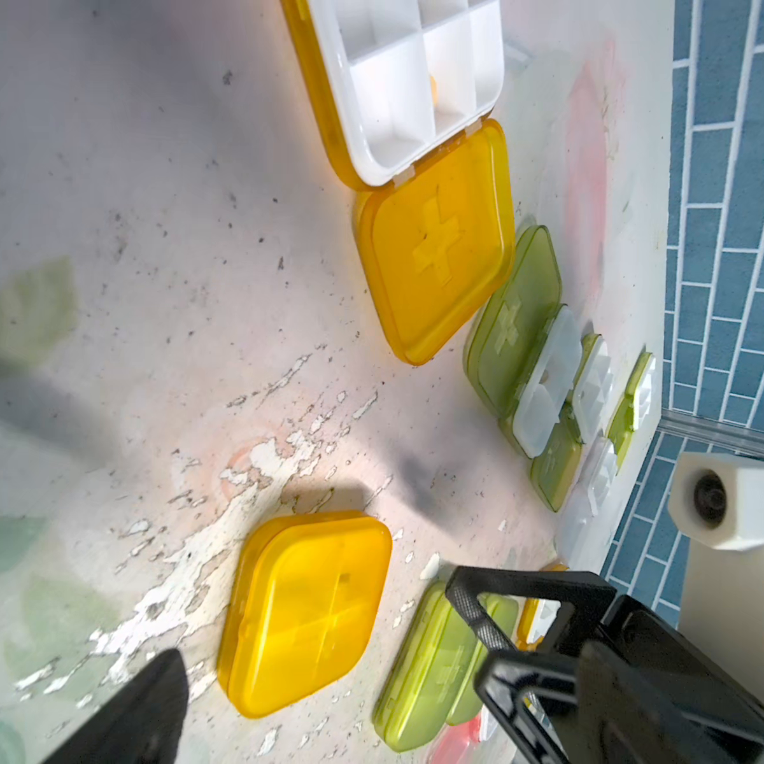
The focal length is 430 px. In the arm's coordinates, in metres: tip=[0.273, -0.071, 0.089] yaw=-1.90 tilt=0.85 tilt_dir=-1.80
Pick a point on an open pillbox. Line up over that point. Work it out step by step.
Open pillbox: pixel (405, 132)
Going straight down, the gripper lands at: (205, 508)
Gap right in the image ≈ 0.085 m
Gap up in the image ≈ 0.109 m
Image right, in the arm's axes = (cos(yaw), sin(yaw)) = (cos(-1.90), sin(-1.90)) = (-0.323, -0.946)
Image up, in the arm's axes = (-sin(yaw), cos(yaw)) = (0.946, -0.323)
Move = gap right * image right + gap up * image up = 0.085 * (-0.323, -0.946) + 0.109 * (0.946, -0.323) = (0.076, -0.116) m
Goal = tip + move = (0.273, -0.071) + (0.076, -0.116) = (0.349, -0.187) m
Distance to move = sqrt(0.076^2 + (-0.116)^2) = 0.139 m
Lined up already (within 0.02 m)? 0.139 >= 0.02, so no
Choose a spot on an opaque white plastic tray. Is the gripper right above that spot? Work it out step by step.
Opaque white plastic tray: pixel (419, 72)
Going straight down, the gripper lands at: (205, 508)
Gap right in the image ≈ 0.084 m
Gap up in the image ≈ 0.125 m
Image right, in the arm's axes = (cos(yaw), sin(yaw)) = (cos(-1.90), sin(-1.90)) = (-0.323, -0.946)
Image up, in the arm's axes = (-sin(yaw), cos(yaw)) = (0.946, -0.323)
Move = gap right * image right + gap up * image up = 0.084 * (-0.323, -0.946) + 0.125 * (0.946, -0.323) = (0.091, -0.120) m
Goal = tip + move = (0.273, -0.071) + (0.091, -0.120) = (0.364, -0.191) m
Distance to move = sqrt(0.091^2 + (-0.120)^2) = 0.151 m
Lined up (within 0.02 m)? 0.151 >= 0.02, so no
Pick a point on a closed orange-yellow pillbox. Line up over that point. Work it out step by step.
Closed orange-yellow pillbox: pixel (307, 612)
Going straight down, the gripper lands at: (205, 508)
Gap right in the image ≈ 0.024 m
Gap up in the image ≈ -0.050 m
Image right, in the arm's axes = (cos(yaw), sin(yaw)) = (cos(-1.90), sin(-1.90)) = (-0.323, -0.946)
Image up, in the arm's axes = (-sin(yaw), cos(yaw)) = (0.946, -0.323)
Move = gap right * image right + gap up * image up = 0.024 * (-0.323, -0.946) + (-0.050) * (0.946, -0.323) = (-0.055, -0.007) m
Goal = tip + move = (0.273, -0.071) + (-0.055, -0.007) = (0.218, -0.078) m
Distance to move = sqrt((-0.055)^2 + (-0.007)^2) = 0.055 m
Lined up already (within 0.02 m)? 0.055 >= 0.02, so no
